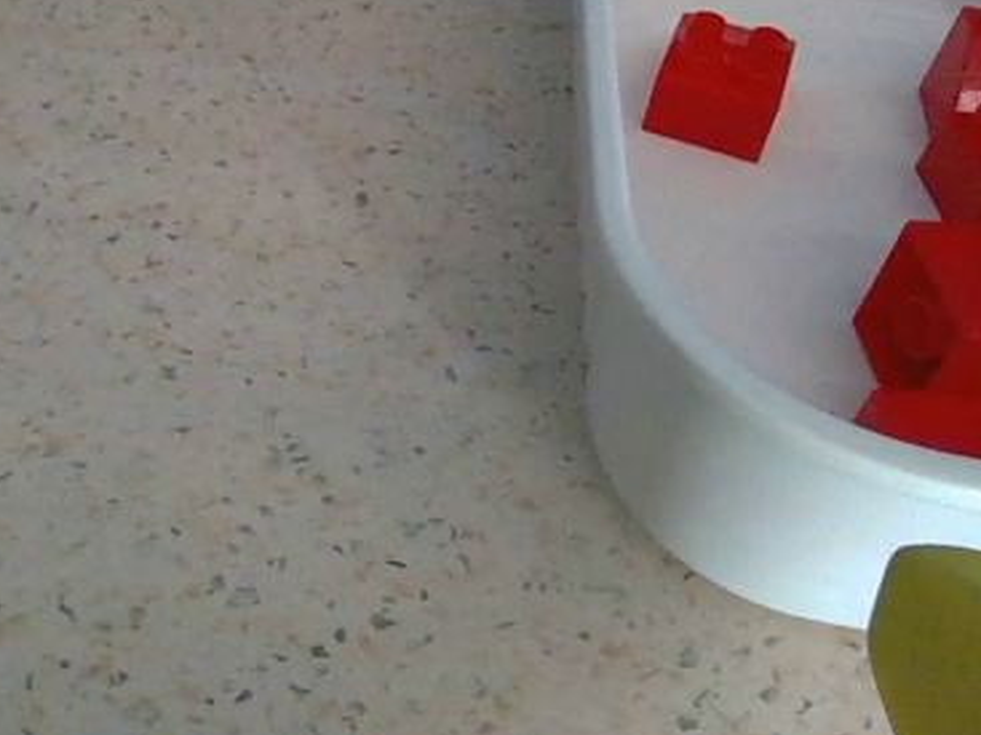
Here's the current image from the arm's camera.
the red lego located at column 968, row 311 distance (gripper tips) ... 6.2 in.
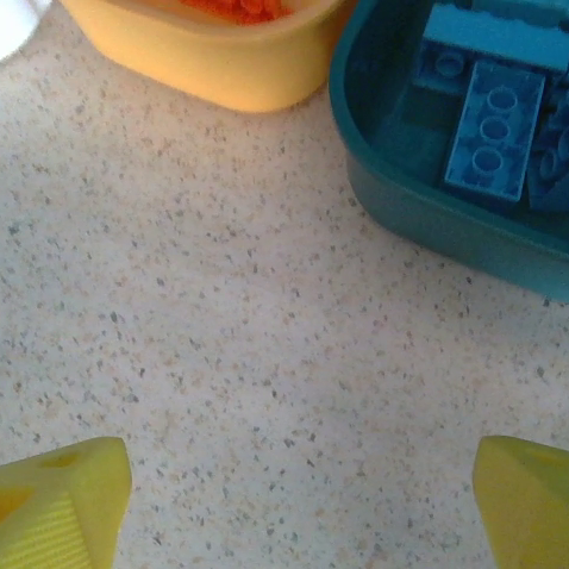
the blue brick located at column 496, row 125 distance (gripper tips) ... 7.0 in.
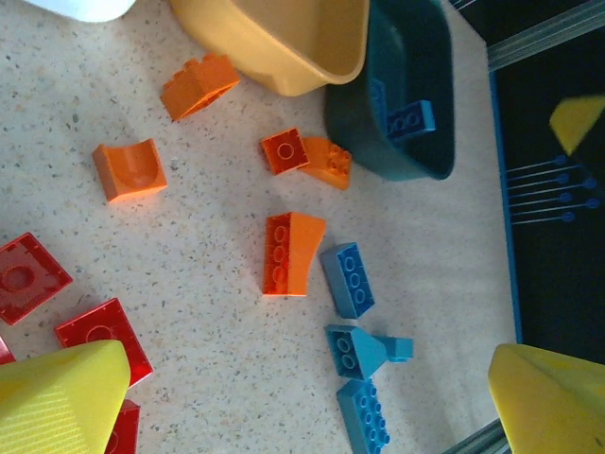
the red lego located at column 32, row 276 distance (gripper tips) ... 6.1 in.
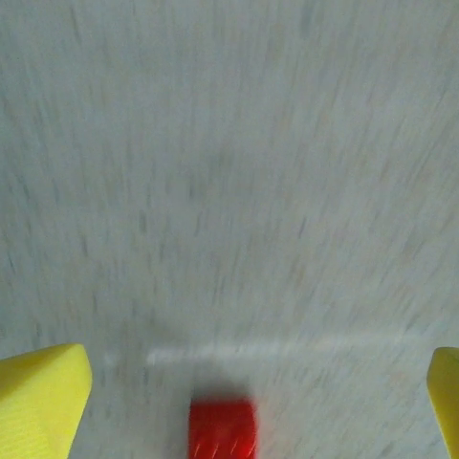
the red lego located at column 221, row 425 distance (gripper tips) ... 3.7 in.
